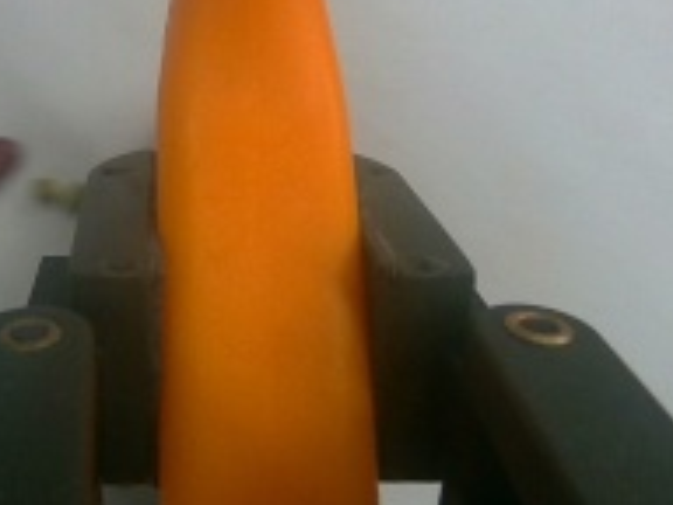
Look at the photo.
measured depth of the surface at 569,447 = 6.2 cm.
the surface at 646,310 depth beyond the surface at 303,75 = 12.0 cm.
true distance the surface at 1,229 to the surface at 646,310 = 15.0 cm.
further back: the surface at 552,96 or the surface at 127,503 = The surface at 552,96.
